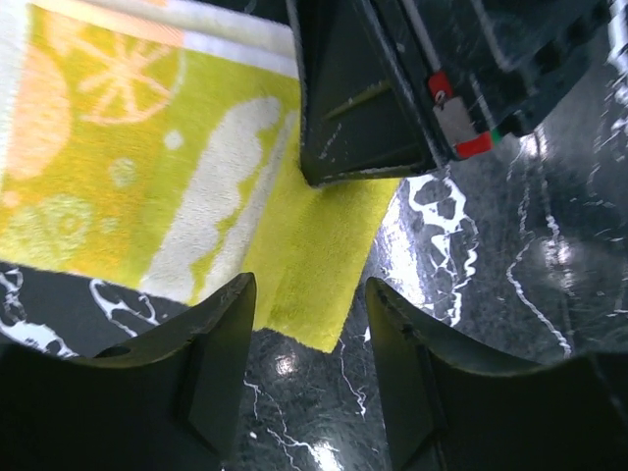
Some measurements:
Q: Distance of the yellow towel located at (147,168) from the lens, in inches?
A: It's roughly 6.5 in from the lens.
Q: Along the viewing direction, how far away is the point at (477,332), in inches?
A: It's 7.8 in away.
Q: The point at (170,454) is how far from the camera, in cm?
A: Around 7.1 cm.
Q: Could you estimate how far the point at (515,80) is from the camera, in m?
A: 0.070 m.
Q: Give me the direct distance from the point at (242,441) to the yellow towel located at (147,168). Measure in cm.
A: It's about 15.5 cm.
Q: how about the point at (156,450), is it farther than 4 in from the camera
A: No
